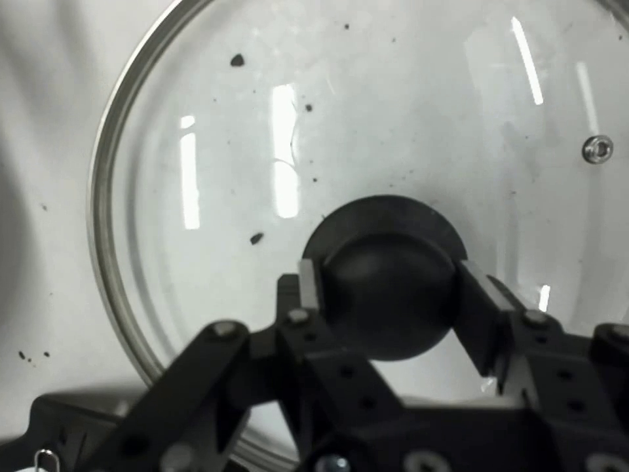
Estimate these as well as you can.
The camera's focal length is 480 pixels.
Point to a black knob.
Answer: <393, 314>
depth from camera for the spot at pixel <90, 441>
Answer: about 24.0 cm
